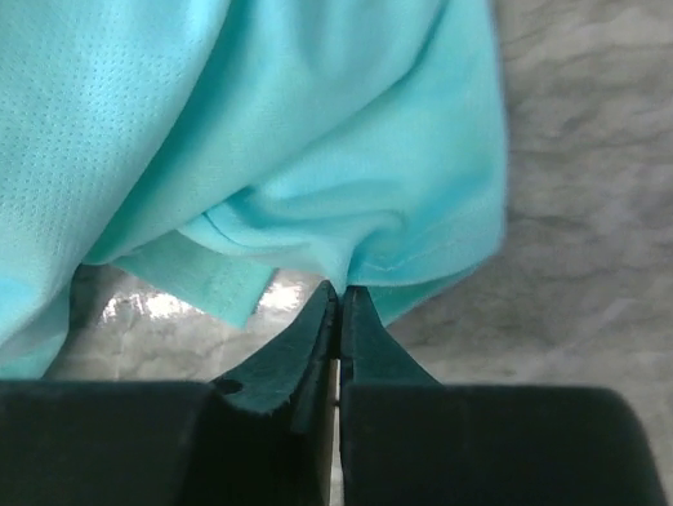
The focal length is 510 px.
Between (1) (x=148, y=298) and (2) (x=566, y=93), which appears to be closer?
(2) (x=566, y=93)

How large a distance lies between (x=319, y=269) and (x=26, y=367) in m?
0.110

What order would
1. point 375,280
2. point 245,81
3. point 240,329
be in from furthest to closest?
point 240,329 → point 375,280 → point 245,81

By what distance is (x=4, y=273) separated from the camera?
130mm

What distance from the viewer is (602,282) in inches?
6.39

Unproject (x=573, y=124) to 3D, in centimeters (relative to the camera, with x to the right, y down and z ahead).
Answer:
(7.3, -4.0, 15.1)

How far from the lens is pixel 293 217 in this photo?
157mm

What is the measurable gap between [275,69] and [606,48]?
9.9cm

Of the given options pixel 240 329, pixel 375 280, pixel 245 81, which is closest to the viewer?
pixel 245 81

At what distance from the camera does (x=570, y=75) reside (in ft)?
0.485

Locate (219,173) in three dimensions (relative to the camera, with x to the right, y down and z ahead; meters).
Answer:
(-0.032, -0.022, 0.142)

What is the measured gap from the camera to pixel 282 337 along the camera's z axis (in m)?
0.102

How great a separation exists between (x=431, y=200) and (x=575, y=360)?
2.99 inches

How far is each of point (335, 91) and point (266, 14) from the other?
0.026 m

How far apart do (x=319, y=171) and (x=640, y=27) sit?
0.344ft

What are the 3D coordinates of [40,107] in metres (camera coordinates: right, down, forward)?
(-0.068, -0.033, 0.117)

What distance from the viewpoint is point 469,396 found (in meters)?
0.033

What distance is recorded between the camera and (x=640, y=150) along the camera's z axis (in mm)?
151

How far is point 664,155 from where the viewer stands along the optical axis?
0.494 ft

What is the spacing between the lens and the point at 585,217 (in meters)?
0.158

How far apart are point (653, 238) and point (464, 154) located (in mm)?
68

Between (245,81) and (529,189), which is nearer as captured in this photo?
(245,81)
